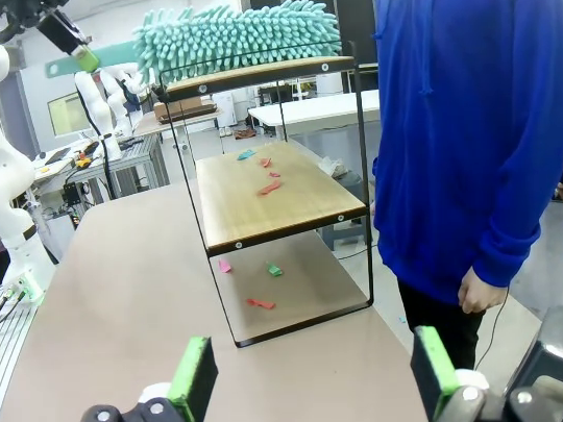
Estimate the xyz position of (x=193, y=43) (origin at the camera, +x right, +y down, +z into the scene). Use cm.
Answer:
(-12.0, -22.7, 46.4)

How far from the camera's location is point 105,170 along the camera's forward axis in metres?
2.124

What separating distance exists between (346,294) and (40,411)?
0.502 m

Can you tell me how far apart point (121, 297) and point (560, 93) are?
77.1cm

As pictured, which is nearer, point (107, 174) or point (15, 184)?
point (15, 184)

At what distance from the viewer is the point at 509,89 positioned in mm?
436

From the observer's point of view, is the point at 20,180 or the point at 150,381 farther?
the point at 20,180

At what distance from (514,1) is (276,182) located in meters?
0.444

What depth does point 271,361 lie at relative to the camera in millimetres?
460

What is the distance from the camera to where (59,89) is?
465.4 centimetres

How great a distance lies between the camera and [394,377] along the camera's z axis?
0.399m

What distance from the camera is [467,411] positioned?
82 millimetres

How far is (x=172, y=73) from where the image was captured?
463mm

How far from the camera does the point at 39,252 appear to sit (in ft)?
3.039

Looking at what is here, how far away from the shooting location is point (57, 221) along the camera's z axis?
90.34 inches

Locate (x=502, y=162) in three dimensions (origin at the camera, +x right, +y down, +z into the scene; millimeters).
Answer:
(323, -76, 483)

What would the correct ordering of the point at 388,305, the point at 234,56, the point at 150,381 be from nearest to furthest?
the point at 150,381 < the point at 234,56 < the point at 388,305

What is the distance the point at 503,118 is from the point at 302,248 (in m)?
0.422

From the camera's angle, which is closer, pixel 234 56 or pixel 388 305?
pixel 234 56

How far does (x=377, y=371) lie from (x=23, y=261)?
980 millimetres

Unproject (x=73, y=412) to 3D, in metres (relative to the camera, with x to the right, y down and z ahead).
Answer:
(-0.288, 0.268, 0.404)

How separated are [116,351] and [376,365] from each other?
385 mm

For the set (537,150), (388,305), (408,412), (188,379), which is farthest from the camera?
(388,305)
